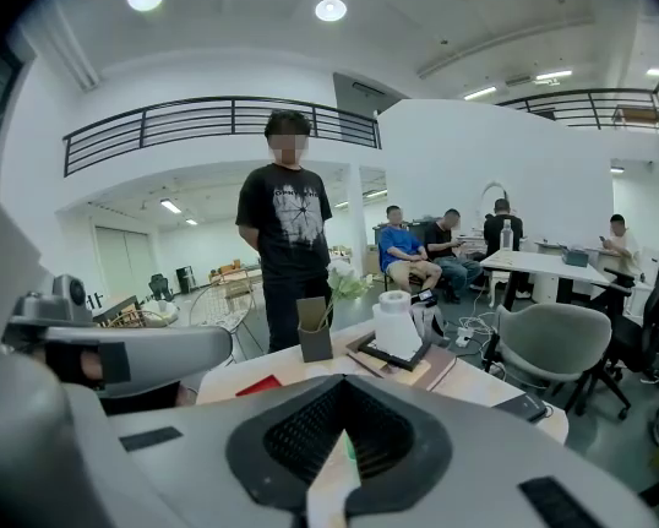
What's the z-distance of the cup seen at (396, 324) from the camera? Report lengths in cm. 36.6 cm
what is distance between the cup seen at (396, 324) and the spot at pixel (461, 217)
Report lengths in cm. 302.2 cm
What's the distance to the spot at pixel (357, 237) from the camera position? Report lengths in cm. 357.9 cm
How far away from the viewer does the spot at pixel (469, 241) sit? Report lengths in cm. 217.0 cm
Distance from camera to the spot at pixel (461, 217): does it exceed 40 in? yes
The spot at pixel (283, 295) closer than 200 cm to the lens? yes
